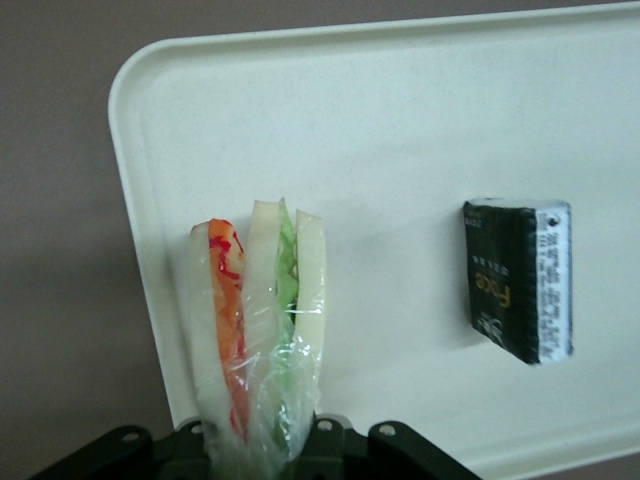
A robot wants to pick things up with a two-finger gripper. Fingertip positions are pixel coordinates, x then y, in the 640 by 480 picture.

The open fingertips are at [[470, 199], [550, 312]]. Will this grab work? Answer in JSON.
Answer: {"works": false, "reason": "slips"}

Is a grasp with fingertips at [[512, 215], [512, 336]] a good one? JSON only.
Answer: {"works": false, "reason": "too_narrow"}

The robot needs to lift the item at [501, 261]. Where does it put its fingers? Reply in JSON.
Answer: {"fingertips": [[511, 359], [514, 189]]}

